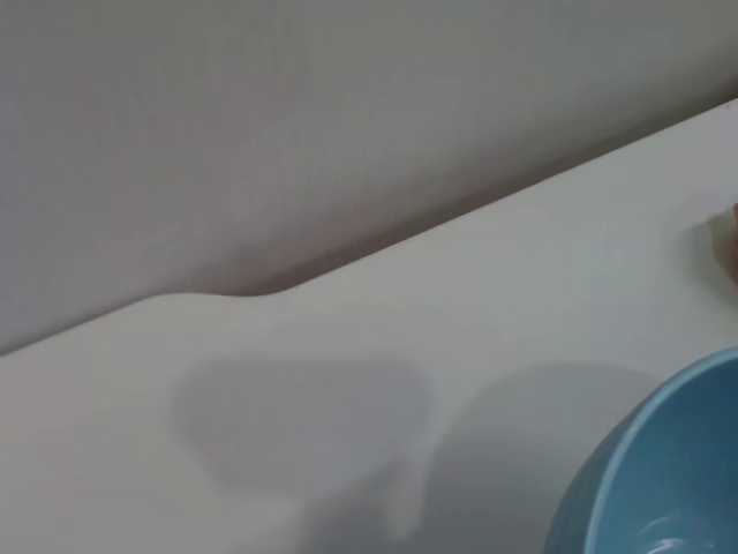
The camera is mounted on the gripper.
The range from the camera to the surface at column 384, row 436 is 29 cm.
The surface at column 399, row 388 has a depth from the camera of 30 cm.
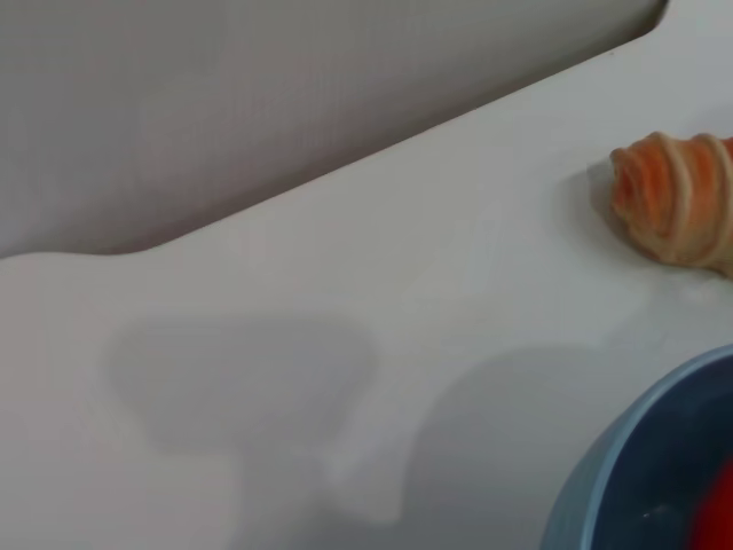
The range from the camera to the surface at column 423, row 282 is 31 cm.
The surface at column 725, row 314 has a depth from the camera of 31 cm.
